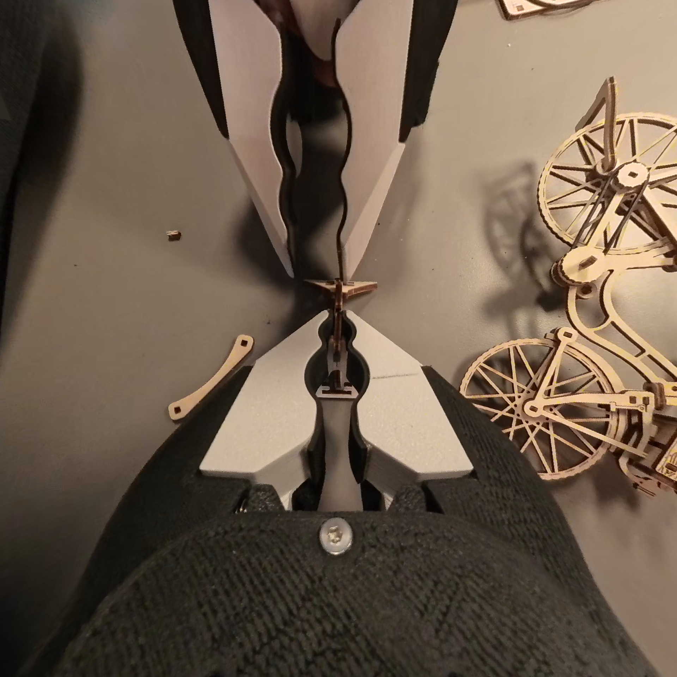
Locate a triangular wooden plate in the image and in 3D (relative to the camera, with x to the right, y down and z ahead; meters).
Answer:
[342,287], at (0.002, -0.025, 0.143)

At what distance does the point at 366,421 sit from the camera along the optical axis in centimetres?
7.6

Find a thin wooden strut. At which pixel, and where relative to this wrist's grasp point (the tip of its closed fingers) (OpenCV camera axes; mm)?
(336, 340), offset (-1, 15, -21)

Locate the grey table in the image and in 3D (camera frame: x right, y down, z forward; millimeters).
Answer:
[110,329], at (-125, -5, 155)

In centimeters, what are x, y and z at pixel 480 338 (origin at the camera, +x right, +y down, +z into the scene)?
(7.6, 0.0, 15.3)

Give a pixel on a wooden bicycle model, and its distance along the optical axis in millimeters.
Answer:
[549,403], 132 millimeters

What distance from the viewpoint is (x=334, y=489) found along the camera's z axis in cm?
14.3

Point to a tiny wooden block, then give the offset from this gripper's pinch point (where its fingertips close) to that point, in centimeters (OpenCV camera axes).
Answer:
[173, 235], offset (-9.3, -4.4, 0.7)

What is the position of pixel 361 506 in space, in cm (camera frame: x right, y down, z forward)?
(1.2, 8.4, 14.2)

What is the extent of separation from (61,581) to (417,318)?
0.722 ft

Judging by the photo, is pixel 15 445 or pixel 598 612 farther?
pixel 15 445

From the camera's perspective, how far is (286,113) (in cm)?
12.2

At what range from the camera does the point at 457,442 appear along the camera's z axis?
0.233 feet

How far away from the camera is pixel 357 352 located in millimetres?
102

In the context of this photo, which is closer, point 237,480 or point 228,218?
point 237,480

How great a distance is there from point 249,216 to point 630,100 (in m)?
0.240

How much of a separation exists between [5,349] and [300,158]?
19.4 centimetres

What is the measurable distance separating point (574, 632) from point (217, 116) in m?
0.170

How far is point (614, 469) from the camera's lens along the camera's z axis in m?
0.143

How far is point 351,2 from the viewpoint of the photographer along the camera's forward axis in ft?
0.340

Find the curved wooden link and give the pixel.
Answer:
(217, 379)

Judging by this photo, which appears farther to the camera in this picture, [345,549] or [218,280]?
[218,280]

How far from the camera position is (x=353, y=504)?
5.60 inches
